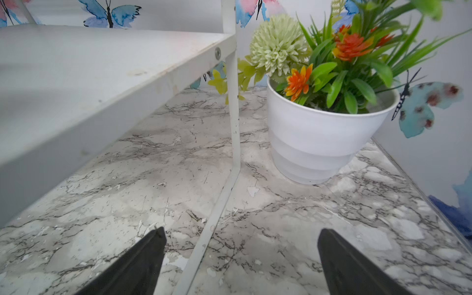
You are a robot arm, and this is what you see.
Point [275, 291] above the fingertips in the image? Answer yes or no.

No

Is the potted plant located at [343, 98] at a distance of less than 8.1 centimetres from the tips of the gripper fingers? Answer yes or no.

No

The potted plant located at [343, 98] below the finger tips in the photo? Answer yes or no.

No

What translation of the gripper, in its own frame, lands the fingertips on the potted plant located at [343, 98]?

Right 10.1 centimetres, up 5.5 centimetres, forward 9.9 centimetres

